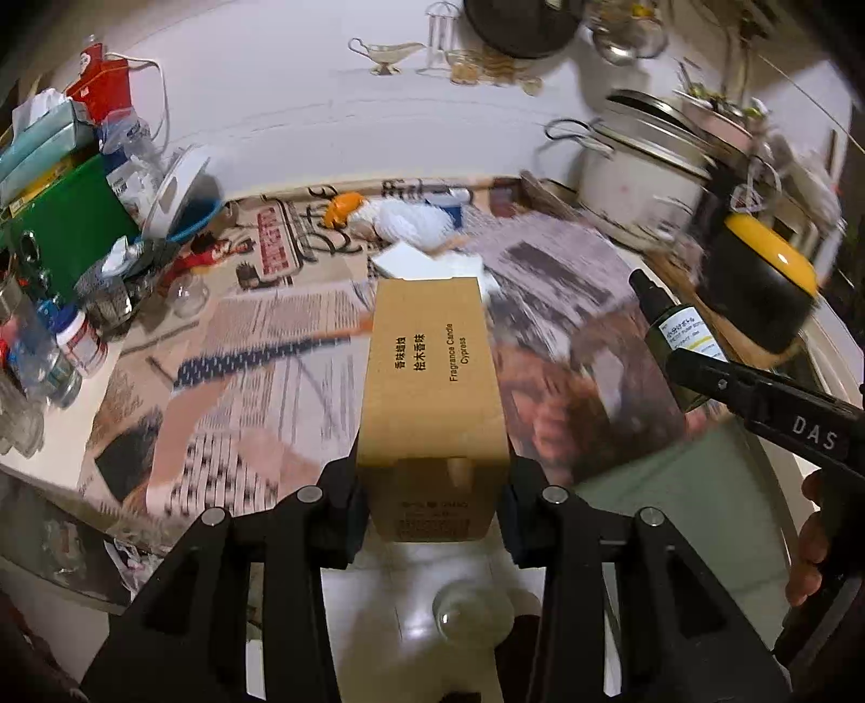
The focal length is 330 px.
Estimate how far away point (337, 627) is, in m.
0.15
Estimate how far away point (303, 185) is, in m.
0.54
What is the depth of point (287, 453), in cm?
23.6
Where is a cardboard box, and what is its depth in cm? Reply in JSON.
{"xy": [433, 459], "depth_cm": 8.0}
